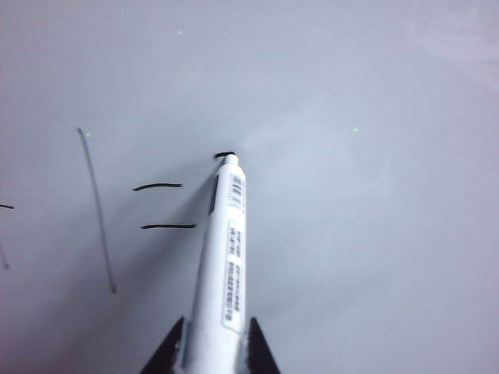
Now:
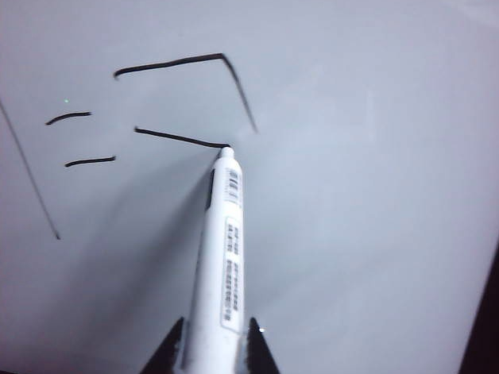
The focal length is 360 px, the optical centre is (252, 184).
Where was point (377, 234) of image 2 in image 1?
[443, 318]
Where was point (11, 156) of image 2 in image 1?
[88, 214]
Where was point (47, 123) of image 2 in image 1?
[134, 189]
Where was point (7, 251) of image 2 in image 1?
[57, 299]
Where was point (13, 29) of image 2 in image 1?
[123, 107]
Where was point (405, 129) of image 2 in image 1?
[486, 228]
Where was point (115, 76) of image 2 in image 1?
[214, 156]
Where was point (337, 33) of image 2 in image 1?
[435, 143]
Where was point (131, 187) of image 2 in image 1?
hidden
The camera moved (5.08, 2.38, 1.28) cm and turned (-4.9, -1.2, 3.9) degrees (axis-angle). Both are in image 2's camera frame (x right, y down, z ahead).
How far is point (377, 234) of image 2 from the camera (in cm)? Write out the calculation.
Same point in image 1: (443, 318)
Lens distortion: small
Corrected for the turn = (443, 318) rotated by (4.9, 1.2, -3.9) degrees = (455, 272)
Shift in x = 455 - 377 = 78 px
Pixels from centre = 455 - 252 = 203 px
Depth = (focal length * move right - pixels from centre * move ahead) / shift = (360 * 5.08 - 203 * 1.28) / 78 = (1828.8 - 259.84) / 78 = 1568.96 / 78 = 20.1 cm
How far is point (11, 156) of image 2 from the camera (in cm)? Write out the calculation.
Same point in image 1: (88, 214)
Lens distortion: small
Corrected for the turn = (88, 214) rotated by (4.9, 1.2, -3.9) degrees = (99, 194)
Shift in x = 99 - 11 = 88 px
Pixels from centre = 99 - 252 = -153 px
Depth = (focal length * move right - pixels from centre * move ahead) / shift = (360 * 5.08 - (-153) * 1.28) / 88 = (1828.8 - (-195.84)) / 88 = 2024.64 / 88 = 23.0 cm
